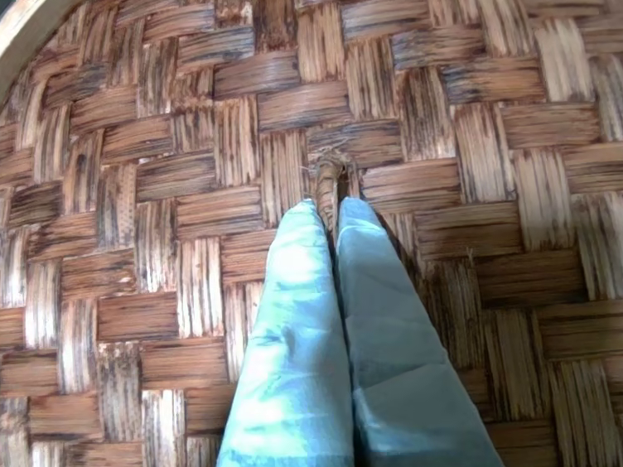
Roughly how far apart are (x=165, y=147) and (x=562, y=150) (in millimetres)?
109

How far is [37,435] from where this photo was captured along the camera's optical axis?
15.0 cm

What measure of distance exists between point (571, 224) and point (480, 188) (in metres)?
0.023

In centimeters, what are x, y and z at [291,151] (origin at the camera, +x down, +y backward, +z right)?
(-2.3, -15.1, -0.6)

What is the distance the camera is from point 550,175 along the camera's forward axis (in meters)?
0.139

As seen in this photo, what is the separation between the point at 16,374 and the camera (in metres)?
0.155

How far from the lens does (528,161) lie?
5.53 inches

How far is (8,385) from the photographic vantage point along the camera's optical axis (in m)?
0.154

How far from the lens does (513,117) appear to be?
0.470ft

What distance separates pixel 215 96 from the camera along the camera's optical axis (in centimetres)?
15.7

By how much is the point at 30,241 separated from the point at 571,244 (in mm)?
153

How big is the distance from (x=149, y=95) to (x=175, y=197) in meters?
0.034

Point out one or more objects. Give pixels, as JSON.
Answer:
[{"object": "loop handle", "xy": [331, 178]}]

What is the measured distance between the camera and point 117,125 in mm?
161

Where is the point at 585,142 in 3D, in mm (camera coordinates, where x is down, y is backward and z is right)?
(-23, -139, 70)
